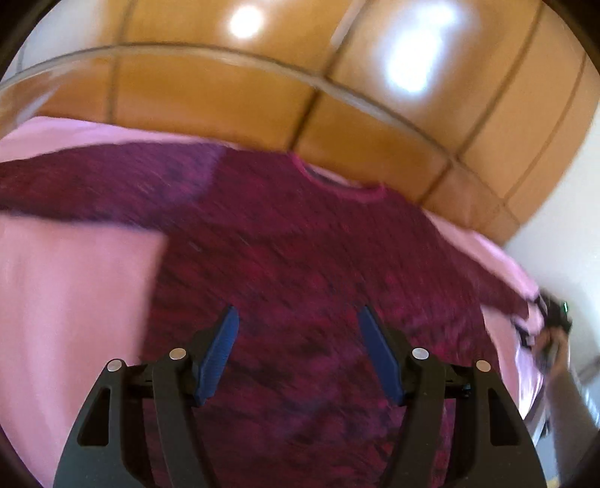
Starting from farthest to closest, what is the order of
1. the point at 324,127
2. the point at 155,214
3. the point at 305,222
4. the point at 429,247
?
the point at 324,127
the point at 429,247
the point at 305,222
the point at 155,214

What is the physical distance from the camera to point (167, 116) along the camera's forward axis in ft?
1.134

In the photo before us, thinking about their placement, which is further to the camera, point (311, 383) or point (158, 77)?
point (158, 77)

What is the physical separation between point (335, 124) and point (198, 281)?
397 mm

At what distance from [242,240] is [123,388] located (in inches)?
7.21

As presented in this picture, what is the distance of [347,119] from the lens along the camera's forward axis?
40.3 cm

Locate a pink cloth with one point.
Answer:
(75,300)

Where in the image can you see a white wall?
[562, 225]

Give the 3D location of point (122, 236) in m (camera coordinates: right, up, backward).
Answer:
(-0.160, 0.014, -0.165)

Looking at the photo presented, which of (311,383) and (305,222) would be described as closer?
(311,383)

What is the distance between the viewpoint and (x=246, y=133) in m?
0.408

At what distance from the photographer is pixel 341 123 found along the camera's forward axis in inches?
16.13

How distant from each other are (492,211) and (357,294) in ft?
2.567

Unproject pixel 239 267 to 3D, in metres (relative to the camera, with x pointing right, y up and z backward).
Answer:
(-0.053, -0.015, -0.203)

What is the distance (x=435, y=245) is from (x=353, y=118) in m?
0.290

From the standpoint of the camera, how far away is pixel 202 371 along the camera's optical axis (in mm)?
66

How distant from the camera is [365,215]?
328 millimetres

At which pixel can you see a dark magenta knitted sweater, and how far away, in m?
[292, 244], 0.247 m

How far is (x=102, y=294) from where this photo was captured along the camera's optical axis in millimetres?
127

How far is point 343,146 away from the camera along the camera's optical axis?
0.452m
